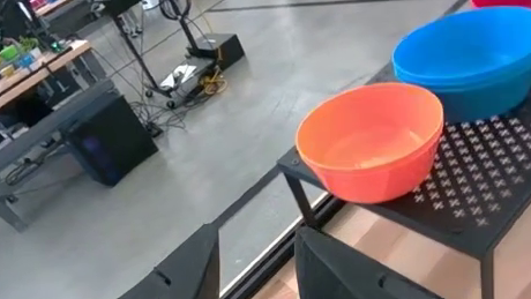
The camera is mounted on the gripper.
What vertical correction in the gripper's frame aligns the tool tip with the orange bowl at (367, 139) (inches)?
For the arm to point straight at the orange bowl at (367, 139), its up/down shift in the gripper's own frame is 1.3in down.
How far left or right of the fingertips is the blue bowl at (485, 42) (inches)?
Roughly 9.5in to the right for the blue bowl at (485, 42).
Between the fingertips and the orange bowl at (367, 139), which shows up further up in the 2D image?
The orange bowl at (367, 139) is further up in the 2D image.
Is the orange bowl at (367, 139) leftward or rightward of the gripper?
Easy: right.
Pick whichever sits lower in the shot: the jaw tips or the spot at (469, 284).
The spot at (469, 284) is lower in the shot.
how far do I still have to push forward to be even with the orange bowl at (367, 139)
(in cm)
About 25.7cm along the axis.
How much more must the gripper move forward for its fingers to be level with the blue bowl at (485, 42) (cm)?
28.8cm in the pointing direction.
